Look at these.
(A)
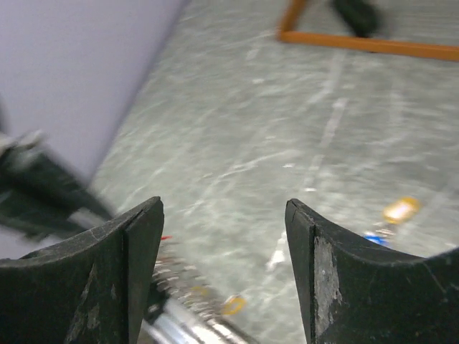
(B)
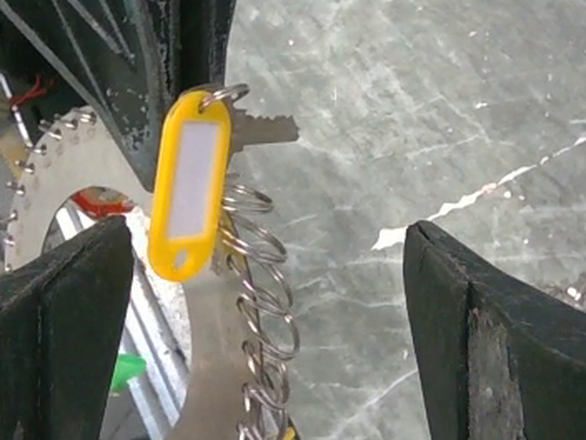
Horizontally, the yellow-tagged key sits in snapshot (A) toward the right.
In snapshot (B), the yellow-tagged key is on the left.
